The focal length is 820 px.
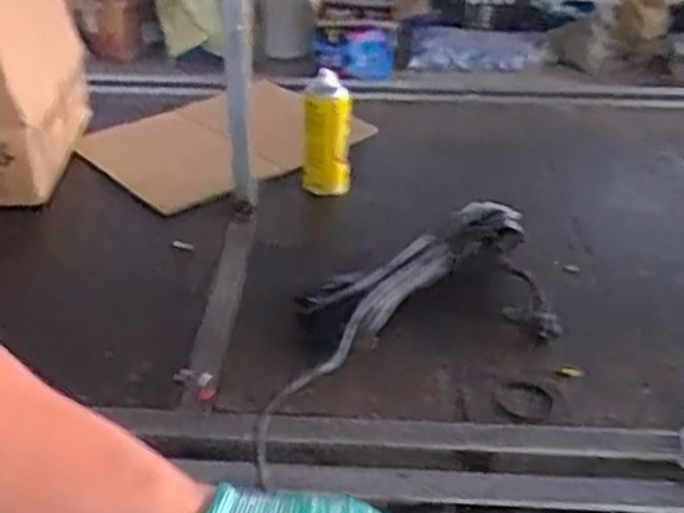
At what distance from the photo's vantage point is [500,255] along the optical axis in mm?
1114

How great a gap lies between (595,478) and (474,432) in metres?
0.121

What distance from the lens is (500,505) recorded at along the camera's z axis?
2.525 feet

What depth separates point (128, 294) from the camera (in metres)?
1.291

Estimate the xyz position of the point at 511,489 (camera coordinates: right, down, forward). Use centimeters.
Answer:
(15.9, 21.8, 77.4)

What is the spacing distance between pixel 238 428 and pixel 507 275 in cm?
45.8

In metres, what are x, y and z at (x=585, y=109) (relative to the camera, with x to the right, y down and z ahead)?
(0.527, -0.318, 1.798)

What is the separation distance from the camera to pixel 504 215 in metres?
1.073

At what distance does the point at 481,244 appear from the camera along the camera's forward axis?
3.624ft

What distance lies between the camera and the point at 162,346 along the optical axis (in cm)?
127.9

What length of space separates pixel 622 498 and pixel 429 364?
0.251 meters

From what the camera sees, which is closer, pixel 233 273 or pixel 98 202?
pixel 233 273

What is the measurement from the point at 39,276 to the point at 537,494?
2.985 feet

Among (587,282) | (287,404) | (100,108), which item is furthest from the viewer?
(100,108)

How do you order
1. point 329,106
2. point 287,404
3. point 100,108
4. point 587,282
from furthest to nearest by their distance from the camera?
point 100,108, point 329,106, point 587,282, point 287,404

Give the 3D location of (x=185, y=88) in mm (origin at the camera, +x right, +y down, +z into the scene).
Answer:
(-322, -346, 1687)

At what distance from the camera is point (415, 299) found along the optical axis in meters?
1.046

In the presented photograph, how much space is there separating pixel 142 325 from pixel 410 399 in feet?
1.841

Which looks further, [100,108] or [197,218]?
[100,108]

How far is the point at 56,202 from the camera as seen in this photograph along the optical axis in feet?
4.398

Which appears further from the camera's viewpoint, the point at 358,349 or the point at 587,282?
the point at 587,282

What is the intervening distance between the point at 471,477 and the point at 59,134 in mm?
862

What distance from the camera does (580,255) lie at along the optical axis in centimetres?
118.3
